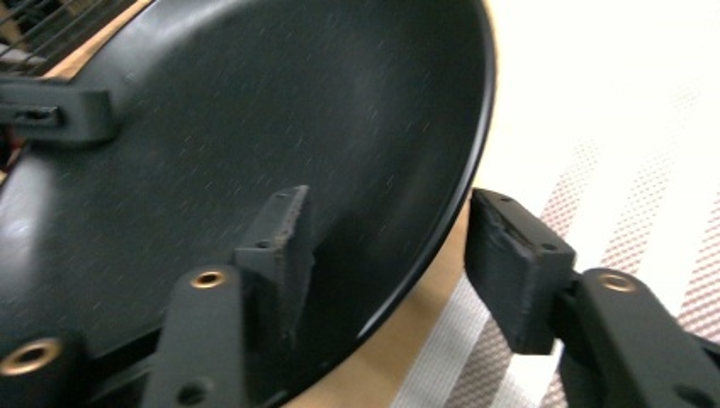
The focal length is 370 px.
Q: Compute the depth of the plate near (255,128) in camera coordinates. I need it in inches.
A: 6.9
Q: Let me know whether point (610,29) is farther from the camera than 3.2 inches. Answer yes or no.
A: Yes.
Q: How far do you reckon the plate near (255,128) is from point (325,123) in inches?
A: 1.6
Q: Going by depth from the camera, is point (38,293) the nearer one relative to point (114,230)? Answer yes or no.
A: Yes.
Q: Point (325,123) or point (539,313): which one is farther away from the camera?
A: point (325,123)
